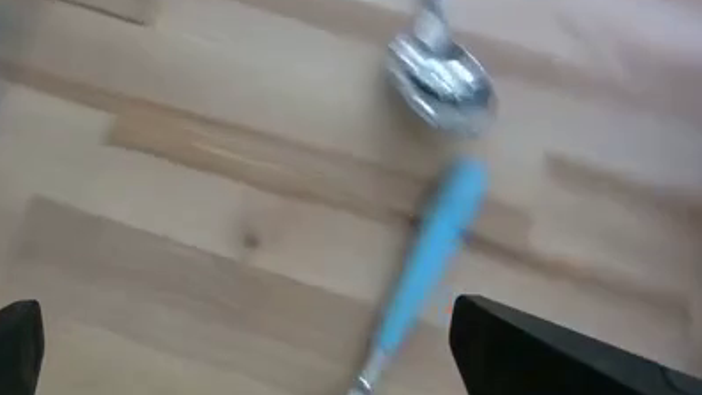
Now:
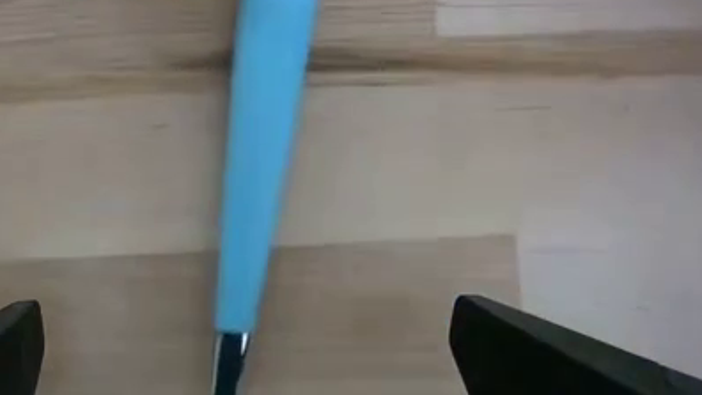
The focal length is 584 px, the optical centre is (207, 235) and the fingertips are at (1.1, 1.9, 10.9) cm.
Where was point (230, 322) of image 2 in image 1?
[386, 344]
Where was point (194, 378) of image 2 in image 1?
[351, 363]
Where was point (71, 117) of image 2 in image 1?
[333, 219]
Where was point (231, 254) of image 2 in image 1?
[393, 313]
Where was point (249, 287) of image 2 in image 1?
[397, 331]
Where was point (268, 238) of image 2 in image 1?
[416, 313]
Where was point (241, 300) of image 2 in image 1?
[393, 336]
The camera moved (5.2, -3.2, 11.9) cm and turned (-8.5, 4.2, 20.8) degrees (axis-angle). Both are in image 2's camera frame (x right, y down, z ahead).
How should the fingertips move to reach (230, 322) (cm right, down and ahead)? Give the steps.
Match in image 1: (386, 344)
Lens distortion: small
With the camera's turn undone = (386, 344) rotated by (8.5, -4.2, -20.8) degrees = (350, 196)
Disparity in y = 196 − 322 = -126 px
Pixels from centre = 196 − 235 = -39 px
Depth = (focal length × move down − pixels from centre × move ahead) ÷ disparity = (584 × (-3.2) − (-39) × 11.9) ÷ (-126) = (-1868.8 − (-464.1)) ÷ (-126) = -1404.7 ÷ (-126) = 11.1 cm
Right of the camera = (x − centre x) × depth ÷ focal length = (230 − 207) × 11.1 ÷ 584 = 0.4 cm
Down from the camera = (y − centre y) × depth ÷ focal length = (322 − 235) × 11.1 ÷ 584 = 1.7 cm
Offset = (right, down, depth) − fingertips = (0.4, 1.7, 11.1) − (1.1, 1.9, 10.9) = (-0.7, -0.2, 0.2) cm
Would the fingertips close on that exact spot? yes
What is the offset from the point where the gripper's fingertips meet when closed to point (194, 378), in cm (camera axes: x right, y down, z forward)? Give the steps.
Match in image 1: (351, 363)
Lens distortion: small
With the camera's turn undone = (351, 363) rotated by (8.5, -4.2, -20.8) degrees = (325, 225)
Disparity in y = 225 − 378 = -153 px
Pixels from centre = 225 − 235 = -10 px
Depth = (focal length × move down − pixels from centre × move ahead) ÷ disparity = (584 × (-3.2) − (-10) × 11.9) ÷ (-153) = (-1868.8 − (-119)) ÷ (-153) = -1749.8 ÷ (-153) = 11.4 cm
Right of the camera = (x − centre x) × depth ÷ focal length = (194 − 207) × 11.4 ÷ 584 = -0.3 cm
Down from the camera = (y − centre y) × depth ÷ focal length = (378 − 235) × 11.4 ÷ 584 = 2.8 cm
Offset = (right, down, depth) − fingertips = (-0.3, 2.8, 11.4) − (1.1, 1.9, 10.9) = (-1.4, 0.9, 0.5) cm
Would the fingertips close on that exact spot? maybe
